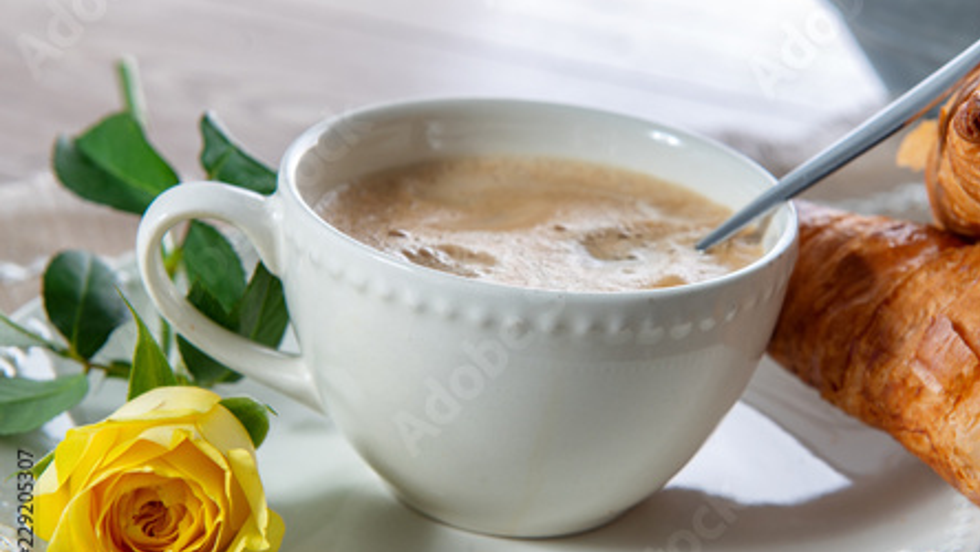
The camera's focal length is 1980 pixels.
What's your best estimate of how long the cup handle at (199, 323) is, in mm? Around 49 mm long.
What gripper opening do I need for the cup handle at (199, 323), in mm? Somewhere near 25 mm.
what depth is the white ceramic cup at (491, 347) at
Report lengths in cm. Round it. Approximately 34 cm.
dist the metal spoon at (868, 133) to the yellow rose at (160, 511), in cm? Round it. My estimate is 15 cm.
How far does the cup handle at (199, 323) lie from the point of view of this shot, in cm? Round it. About 38 cm.
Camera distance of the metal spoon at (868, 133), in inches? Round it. Around 15 in.
